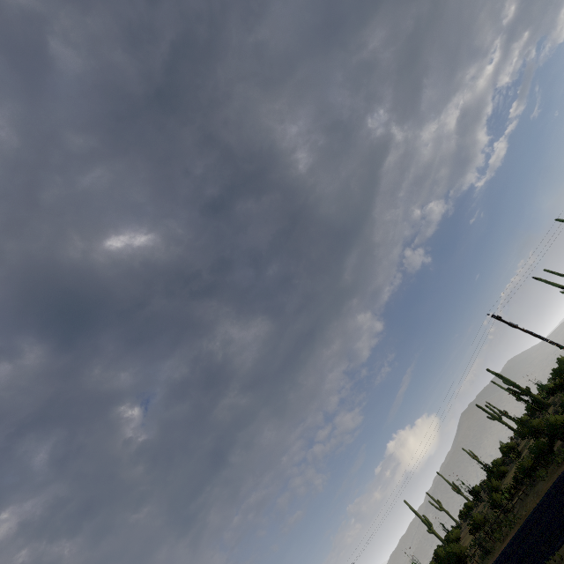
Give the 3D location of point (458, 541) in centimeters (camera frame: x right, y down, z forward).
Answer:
(2925, 4297, 4669)

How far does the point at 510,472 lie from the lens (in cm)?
3881

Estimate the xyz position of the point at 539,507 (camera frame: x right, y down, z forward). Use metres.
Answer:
(16.51, 14.42, 18.06)

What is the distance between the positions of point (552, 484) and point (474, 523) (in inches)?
778

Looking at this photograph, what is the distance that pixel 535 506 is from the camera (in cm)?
1930

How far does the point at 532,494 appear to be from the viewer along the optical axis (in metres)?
21.0

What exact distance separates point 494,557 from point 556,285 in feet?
135

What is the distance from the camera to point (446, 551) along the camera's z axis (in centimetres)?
3716

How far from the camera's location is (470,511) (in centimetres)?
5297

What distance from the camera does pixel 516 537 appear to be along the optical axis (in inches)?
735

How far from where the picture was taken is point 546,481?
66.3ft

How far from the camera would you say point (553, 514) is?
15.0 metres

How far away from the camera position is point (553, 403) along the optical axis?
1441 inches

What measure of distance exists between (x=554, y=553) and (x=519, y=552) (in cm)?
589

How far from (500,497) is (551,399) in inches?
1042

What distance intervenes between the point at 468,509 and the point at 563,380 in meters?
33.4

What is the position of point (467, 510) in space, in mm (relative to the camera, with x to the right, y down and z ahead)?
(35049, 43208, 53281)
